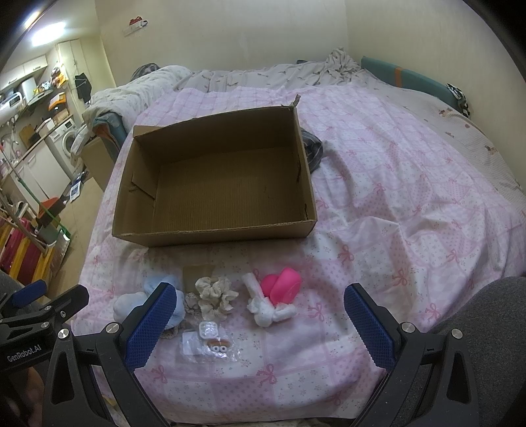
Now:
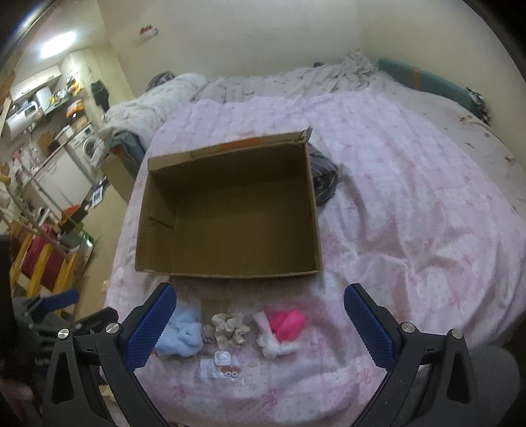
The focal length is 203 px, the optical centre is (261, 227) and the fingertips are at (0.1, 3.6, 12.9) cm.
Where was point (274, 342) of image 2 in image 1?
[268, 306]
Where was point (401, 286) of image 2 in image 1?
[396, 246]
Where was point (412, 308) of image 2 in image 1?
[412, 261]
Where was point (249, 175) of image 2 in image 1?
[235, 142]
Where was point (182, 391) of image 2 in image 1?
[161, 374]
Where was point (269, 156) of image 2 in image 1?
[257, 121]
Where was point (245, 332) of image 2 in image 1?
[233, 297]
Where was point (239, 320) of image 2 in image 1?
[226, 285]
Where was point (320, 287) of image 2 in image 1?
[313, 247]
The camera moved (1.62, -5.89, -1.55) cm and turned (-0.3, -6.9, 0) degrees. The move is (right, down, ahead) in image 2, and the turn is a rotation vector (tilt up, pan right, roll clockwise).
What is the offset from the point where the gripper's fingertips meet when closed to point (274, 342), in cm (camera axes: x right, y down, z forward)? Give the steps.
Match in image 1: (268, 306)
Lens distortion: too large to triangulate
Estimated depth ≈ 22.4 cm
Right of the camera ≈ 1.7 cm
Down from the camera ≈ 14.3 cm
From the fingertips = (right, down, depth) − fingertips = (1.7, 14.3, 22.4) − (0.1, 3.6, 12.9) = (1.6, 10.7, 9.5) cm
Would closing now pinch that exact spot? no
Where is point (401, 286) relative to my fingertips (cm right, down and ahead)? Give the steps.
Match in image 1: (396, 246)
Lens distortion: too large to triangulate
Estimated depth ≈ 22.0 cm
Right of the camera ≈ 19.2 cm
Down from the camera ≈ 8.1 cm
From the fingertips = (right, down, depth) − fingertips = (19.2, 8.1, 22.0) − (0.1, 3.6, 12.9) = (19.1, 4.5, 9.1) cm
Would closing now pinch that exact spot? no
